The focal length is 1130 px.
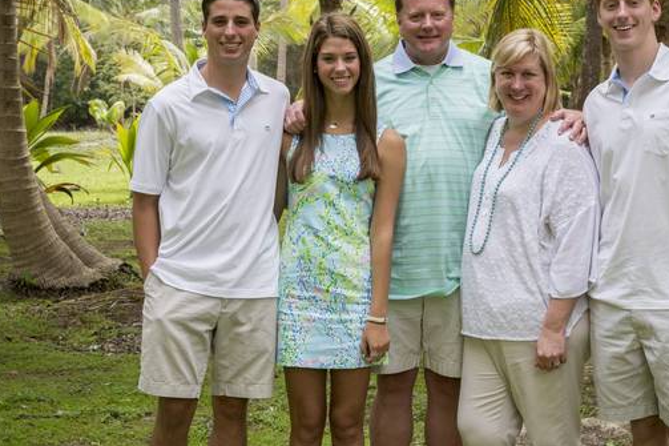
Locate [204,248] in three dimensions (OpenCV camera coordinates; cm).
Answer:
(-41, 8, 366)

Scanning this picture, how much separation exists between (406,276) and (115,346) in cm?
422

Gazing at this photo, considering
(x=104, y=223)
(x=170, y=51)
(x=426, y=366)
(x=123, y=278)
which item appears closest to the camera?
(x=426, y=366)

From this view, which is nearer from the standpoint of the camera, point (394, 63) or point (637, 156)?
point (637, 156)

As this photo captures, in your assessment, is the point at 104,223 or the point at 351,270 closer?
the point at 351,270

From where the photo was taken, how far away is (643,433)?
3.53 metres

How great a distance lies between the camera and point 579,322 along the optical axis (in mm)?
3551

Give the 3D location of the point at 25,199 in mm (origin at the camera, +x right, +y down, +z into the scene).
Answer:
(-2321, -182, 8835)

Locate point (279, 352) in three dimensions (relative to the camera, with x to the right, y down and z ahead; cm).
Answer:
(-17, 42, 371)

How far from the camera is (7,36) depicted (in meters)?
8.47

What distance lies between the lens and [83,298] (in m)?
9.03

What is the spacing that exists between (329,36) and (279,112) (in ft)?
1.04

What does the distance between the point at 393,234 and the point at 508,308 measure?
18.5 inches

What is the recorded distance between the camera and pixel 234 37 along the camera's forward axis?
371cm

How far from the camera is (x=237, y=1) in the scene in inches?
147

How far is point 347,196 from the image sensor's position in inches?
148

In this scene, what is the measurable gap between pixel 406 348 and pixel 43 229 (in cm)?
577

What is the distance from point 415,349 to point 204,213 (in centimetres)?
88

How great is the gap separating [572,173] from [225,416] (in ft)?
4.55

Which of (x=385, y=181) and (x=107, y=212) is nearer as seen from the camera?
(x=385, y=181)

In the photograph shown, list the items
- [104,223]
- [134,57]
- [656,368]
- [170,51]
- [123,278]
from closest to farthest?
[656,368] < [123,278] < [104,223] < [170,51] < [134,57]

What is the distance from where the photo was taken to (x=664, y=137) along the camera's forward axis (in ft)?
10.9

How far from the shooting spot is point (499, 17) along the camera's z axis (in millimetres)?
9778
